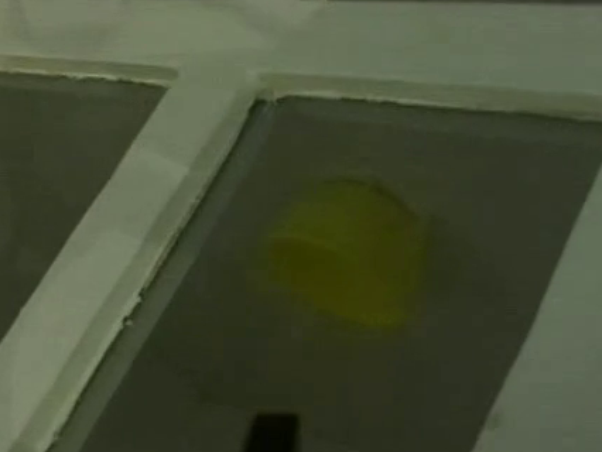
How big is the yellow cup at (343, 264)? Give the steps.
True size ≈ 3.6 cm
Edges: (320, 317), (379, 184)
Size in pixels = √((379 - 320)² + (317 - 184)²) = 145 px
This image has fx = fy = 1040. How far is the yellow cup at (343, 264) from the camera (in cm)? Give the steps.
Depth = focal length × true size / size in pixels = 1040 × 3.6 / 145 = 25.8 cm
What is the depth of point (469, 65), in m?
0.240
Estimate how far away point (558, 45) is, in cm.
23.1
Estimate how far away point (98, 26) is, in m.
0.316
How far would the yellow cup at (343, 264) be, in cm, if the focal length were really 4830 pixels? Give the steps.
Depth = focal length × true size / size in pixels = 4830 × 3.6 / 145 = 119.9 cm
